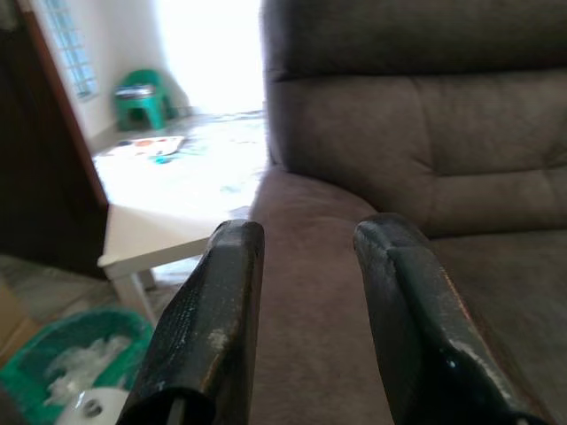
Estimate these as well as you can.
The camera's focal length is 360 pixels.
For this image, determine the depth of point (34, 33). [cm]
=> 85.5
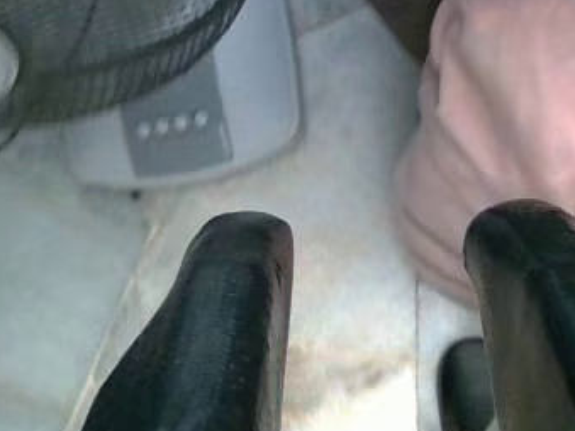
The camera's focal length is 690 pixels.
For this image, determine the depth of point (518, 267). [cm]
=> 7.9
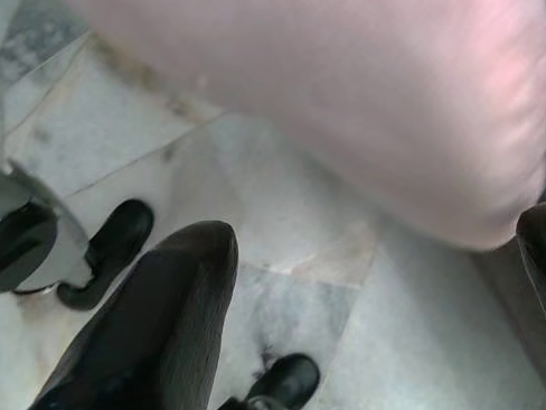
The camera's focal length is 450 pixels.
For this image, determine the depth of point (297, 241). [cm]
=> 65.5
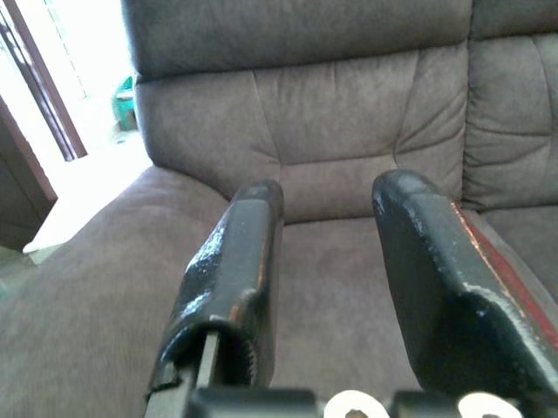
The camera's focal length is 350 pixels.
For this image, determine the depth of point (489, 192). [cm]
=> 70.5
